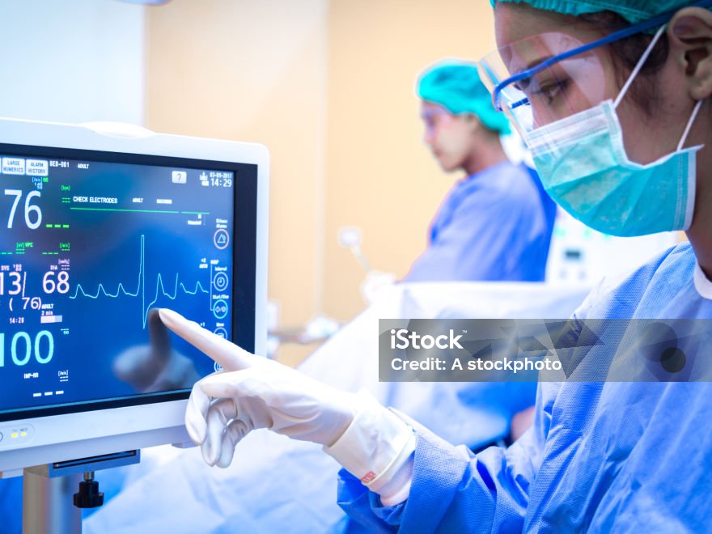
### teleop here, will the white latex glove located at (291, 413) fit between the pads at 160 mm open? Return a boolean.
true

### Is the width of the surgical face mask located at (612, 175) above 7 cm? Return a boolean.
true

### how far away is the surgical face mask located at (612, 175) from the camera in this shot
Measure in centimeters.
93.6 cm

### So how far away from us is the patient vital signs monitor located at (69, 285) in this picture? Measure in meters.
0.881 m

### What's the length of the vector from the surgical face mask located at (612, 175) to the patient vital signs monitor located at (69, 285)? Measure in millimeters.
459 mm

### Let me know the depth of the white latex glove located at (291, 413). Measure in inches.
37.5 in

